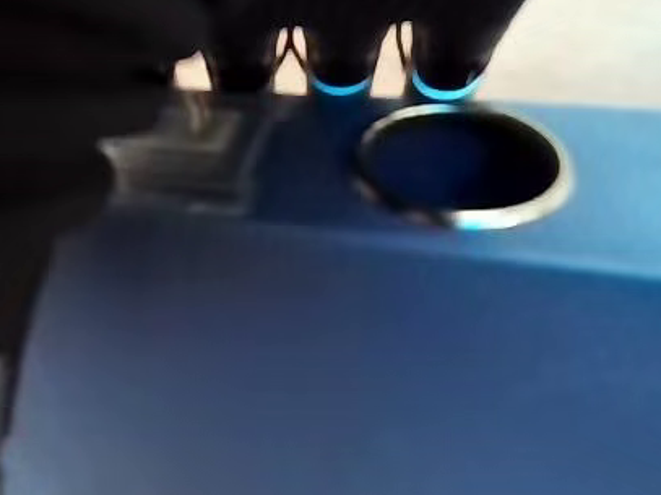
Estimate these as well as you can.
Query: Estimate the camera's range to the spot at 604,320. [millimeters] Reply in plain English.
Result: The depth of the spot at 604,320 is 86 mm.
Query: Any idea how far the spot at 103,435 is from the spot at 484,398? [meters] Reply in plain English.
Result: In the real scene, the spot at 103,435 and the spot at 484,398 are separated by 0.084 m, point to point.
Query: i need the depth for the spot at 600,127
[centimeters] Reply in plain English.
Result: The distance from the camera to the spot at 600,127 is 11.4 cm.
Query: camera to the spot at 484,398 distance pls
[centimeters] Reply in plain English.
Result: The camera sees the spot at 484,398 at a depth of 9.4 cm.
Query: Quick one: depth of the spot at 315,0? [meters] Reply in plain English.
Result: In this image, the depth of the spot at 315,0 is roughly 0.095 m.
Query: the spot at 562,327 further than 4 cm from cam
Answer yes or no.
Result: yes
